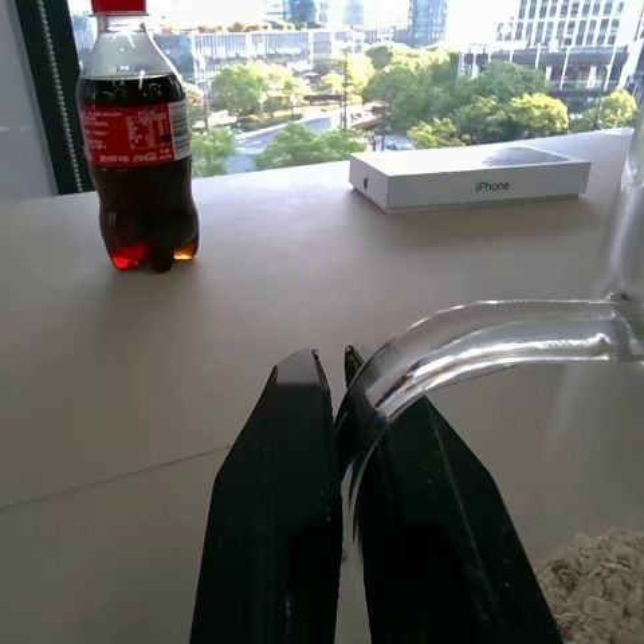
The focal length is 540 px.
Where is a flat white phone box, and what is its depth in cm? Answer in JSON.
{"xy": [467, 175], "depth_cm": 46.7}
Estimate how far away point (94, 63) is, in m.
0.314
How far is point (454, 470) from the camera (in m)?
0.067
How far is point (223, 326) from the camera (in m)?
0.296
